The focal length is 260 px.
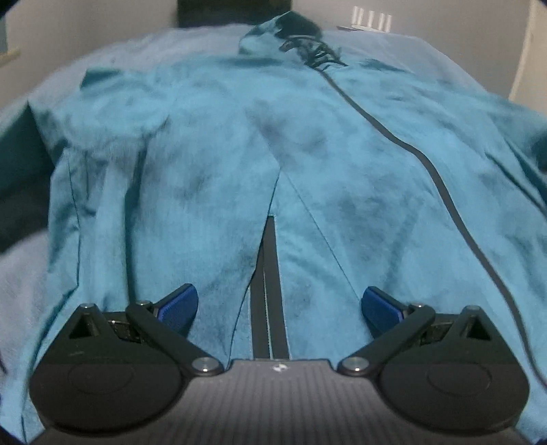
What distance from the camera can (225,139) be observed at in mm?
209

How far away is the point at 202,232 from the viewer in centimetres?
15.1

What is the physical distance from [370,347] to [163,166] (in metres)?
0.184

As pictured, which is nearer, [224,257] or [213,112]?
[224,257]

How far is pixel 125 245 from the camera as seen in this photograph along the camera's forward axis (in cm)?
14.3

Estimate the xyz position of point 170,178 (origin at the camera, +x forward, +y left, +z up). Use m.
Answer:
(0.176, 0.080, 0.036)

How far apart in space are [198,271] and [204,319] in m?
0.028

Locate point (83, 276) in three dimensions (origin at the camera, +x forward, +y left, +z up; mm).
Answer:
(135, 133, -34)

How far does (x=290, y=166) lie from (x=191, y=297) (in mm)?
121

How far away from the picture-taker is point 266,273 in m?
0.139

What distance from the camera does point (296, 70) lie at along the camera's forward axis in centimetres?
35.7

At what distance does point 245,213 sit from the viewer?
16.1 cm

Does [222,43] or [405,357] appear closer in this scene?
[405,357]

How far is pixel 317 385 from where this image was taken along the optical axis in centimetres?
5.2

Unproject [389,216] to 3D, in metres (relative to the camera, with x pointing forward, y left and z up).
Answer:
(0.160, -0.075, 0.007)

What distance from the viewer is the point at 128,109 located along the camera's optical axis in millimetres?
217

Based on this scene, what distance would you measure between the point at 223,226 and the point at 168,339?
91 millimetres

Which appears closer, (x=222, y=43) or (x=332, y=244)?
(x=332, y=244)

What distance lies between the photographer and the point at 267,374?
0.056 meters

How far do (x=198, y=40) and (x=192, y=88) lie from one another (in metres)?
0.498

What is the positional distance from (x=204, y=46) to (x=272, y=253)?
2.027 ft

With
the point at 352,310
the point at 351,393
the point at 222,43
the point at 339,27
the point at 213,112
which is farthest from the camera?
the point at 339,27

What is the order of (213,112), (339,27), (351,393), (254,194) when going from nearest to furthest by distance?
1. (351,393)
2. (254,194)
3. (213,112)
4. (339,27)
